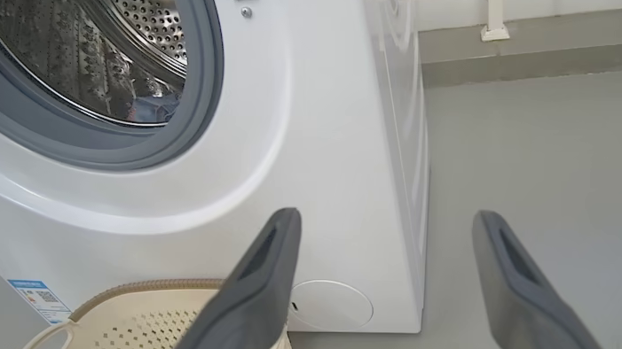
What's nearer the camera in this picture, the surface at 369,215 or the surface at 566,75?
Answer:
the surface at 369,215
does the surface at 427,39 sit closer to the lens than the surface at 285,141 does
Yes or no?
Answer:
no
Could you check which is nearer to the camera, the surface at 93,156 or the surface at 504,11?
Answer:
the surface at 93,156
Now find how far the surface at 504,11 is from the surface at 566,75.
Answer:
approx. 254 mm
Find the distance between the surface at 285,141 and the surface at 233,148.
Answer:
approx. 72 mm
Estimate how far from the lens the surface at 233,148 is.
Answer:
approx. 453 mm
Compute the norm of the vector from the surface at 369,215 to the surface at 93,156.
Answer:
approx. 313 mm
